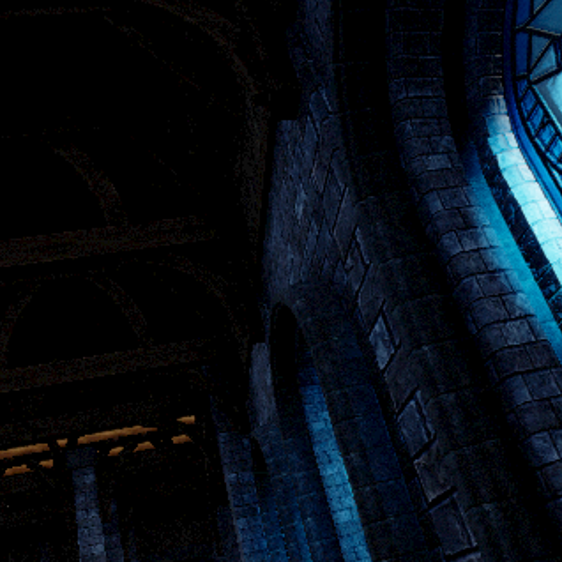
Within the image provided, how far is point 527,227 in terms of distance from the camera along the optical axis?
7.62 feet

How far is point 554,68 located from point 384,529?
2.21m

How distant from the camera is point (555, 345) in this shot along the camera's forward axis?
6.97 feet

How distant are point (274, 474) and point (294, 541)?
75 centimetres

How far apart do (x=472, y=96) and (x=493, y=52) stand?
173 mm

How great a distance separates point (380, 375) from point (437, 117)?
1.38 m

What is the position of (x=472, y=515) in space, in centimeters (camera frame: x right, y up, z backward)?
(63, -77, -177)

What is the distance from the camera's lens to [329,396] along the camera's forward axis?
10.9 ft

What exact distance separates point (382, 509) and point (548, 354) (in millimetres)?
1411

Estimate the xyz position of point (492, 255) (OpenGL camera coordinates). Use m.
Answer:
(0.79, 0.08, -2.20)

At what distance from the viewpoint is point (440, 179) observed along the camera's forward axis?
2.41 m

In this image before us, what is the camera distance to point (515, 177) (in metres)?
2.42

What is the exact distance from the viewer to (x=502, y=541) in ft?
5.55

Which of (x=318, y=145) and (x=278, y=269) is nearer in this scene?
(x=318, y=145)

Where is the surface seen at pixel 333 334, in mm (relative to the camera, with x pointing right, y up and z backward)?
(322, -360, -3549)

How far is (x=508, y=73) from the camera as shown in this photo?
8.36 ft

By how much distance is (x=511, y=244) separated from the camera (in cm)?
239

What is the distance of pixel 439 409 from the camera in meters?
1.97

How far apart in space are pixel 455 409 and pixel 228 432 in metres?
8.19
